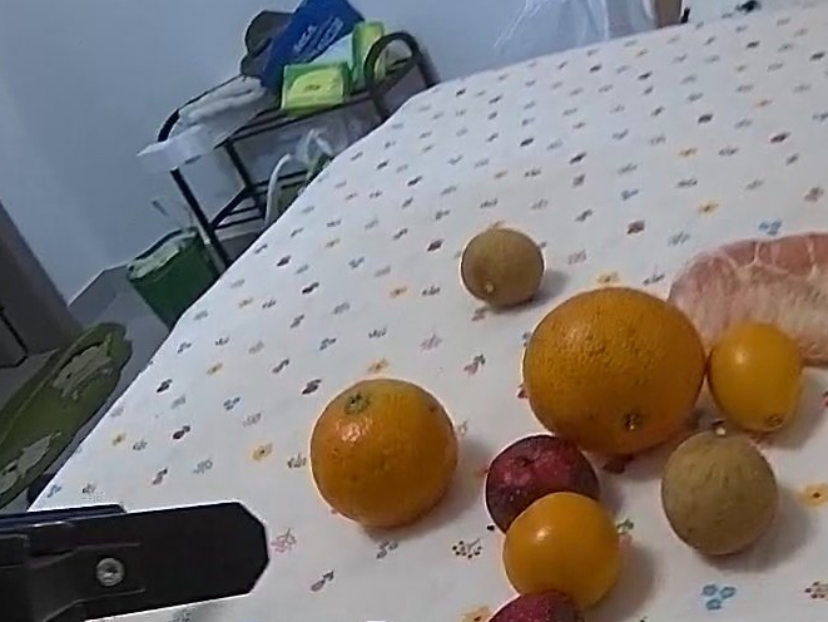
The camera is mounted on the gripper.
If the photo were rotated a quarter turn clockwise, would the brown-green round fruit at (717, 485) end up nearer the bottom or top?
Bottom

With y measured upward from the image's bottom edge, which of the big orange at (613, 368) or the brown-green round fruit at (717, 485) comes first when sorting by y descending?
The big orange

In a mirrored copy of this image, which would be further left, the small orange fruit at (564, 543) or the brown-green round fruit at (717, 485)?
The brown-green round fruit

Cropping away the upper part of the picture bit by bit, which of the big orange at (613, 368) or the brown-green round fruit at (717, 485) is the last to remain?
The brown-green round fruit

